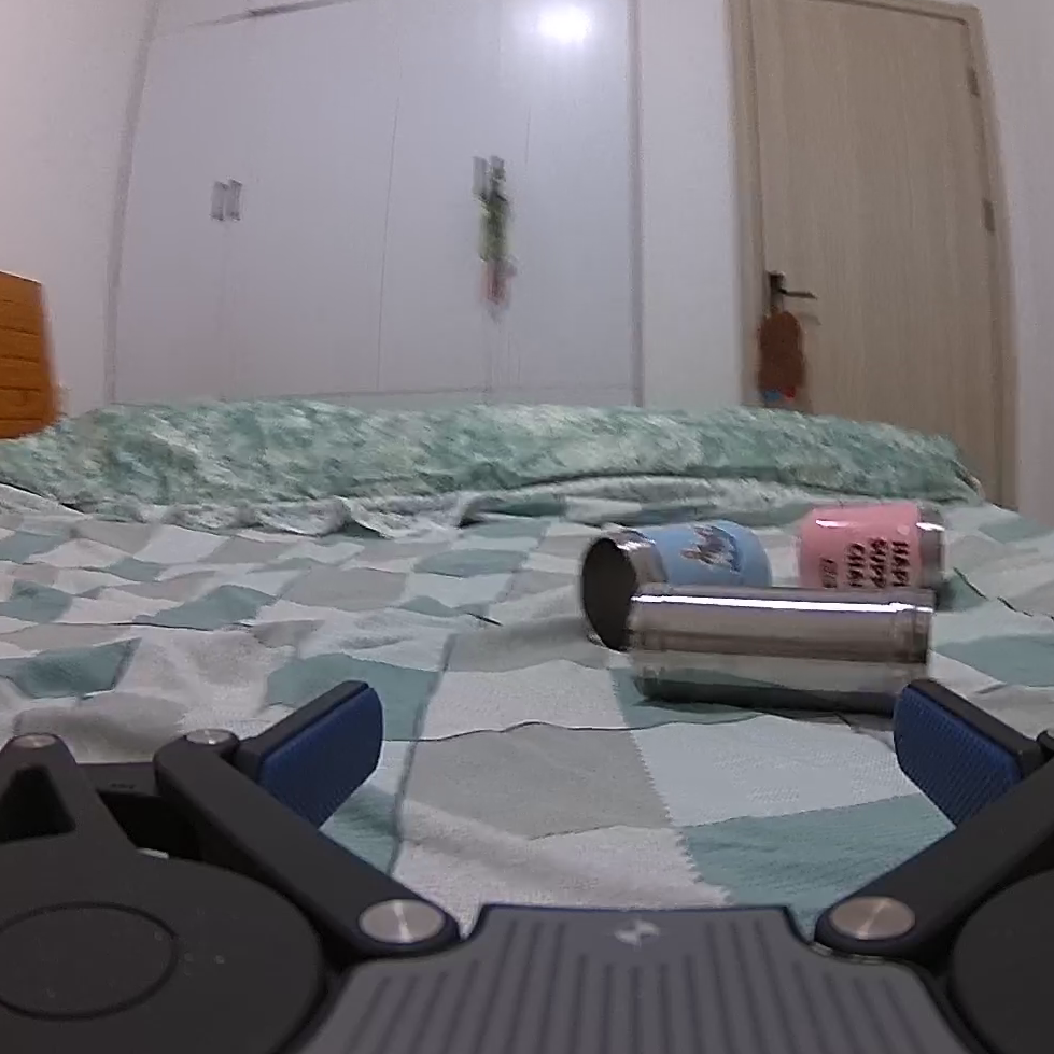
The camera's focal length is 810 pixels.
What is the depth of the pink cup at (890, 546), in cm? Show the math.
Actual size ~ 11.7 cm
Opposite edges: (799, 546), (944, 546)
Size in pixels = 944 - 799 = 145 px
Depth = focal length * actual size / size in pixels = 810 * 11.7 / 145 = 65.4 cm
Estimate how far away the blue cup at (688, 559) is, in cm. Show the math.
Actual size ~ 12.7 cm
Opposite edges: (583, 606), (751, 532)
Size in pixels = sqrt((751 - 583)**2 + (606 - 532)**2) = 184 px
Depth = focal length * actual size / size in pixels = 810 * 12.7 / 184 = 55.9 cm
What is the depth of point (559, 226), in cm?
228.6
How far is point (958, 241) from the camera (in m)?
2.384
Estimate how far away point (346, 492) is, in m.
1.125
